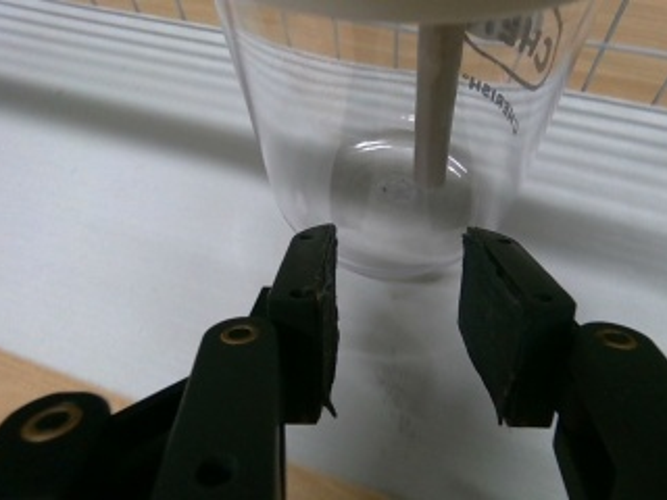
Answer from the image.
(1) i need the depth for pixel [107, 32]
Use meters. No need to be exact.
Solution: 0.21 m, roughly.
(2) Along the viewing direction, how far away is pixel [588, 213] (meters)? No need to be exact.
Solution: It's 0.14 m away.
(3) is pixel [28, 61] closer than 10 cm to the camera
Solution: No
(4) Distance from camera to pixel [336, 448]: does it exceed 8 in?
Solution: No
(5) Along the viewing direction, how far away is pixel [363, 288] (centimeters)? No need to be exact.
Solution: 12 cm, roughly.
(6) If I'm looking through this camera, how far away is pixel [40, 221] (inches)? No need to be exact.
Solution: Roughly 6 in from the viewpoint.
